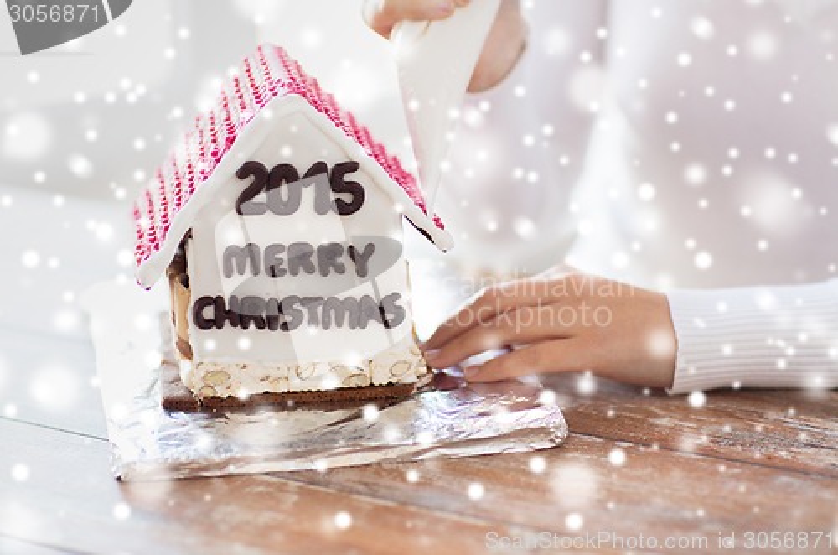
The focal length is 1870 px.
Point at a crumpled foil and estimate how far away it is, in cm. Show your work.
Pixel: (294, 428)
Endpoints: (103, 394), (558, 441)
Span in the image = √((558 − 103)² + (441 − 394)²) = 457 px
True span ≈ 29.7 cm
Distance from the camera = focal length × true span / span in the image = 1870 × 29.7 / 457 = 121.5 cm
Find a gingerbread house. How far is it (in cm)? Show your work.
Pixel: (285, 243)
Endpoints: (245, 62), (319, 391)
Span in the image = √((319 − 245)² + (391 − 62)²) = 337 px
True span ≈ 22.2 cm
Distance from the camera = focal length × true span / span in the image = 1870 × 22.2 / 337 = 123.2 cm
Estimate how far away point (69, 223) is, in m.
1.726
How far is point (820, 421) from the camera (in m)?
1.267
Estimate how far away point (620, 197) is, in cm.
168.1
